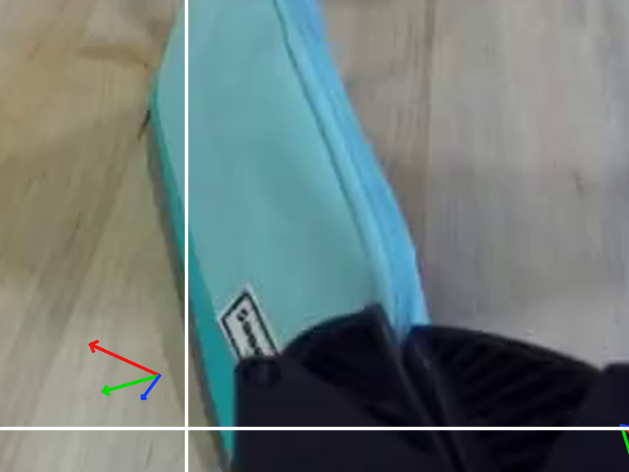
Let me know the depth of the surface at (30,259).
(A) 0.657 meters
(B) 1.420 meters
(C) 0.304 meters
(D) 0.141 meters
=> C
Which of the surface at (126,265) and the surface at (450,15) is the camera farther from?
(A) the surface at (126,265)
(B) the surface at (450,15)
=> B
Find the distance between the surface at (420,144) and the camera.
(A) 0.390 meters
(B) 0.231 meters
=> A
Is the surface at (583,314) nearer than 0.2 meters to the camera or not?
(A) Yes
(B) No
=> B
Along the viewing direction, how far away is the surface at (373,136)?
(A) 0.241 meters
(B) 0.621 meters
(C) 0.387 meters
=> C
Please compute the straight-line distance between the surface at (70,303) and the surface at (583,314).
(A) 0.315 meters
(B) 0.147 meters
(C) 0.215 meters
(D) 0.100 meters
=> C
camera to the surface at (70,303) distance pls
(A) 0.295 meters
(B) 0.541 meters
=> A
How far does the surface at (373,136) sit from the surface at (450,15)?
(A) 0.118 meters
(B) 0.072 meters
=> A
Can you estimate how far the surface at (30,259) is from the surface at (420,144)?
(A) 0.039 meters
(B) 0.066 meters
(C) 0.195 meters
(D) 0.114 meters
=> C
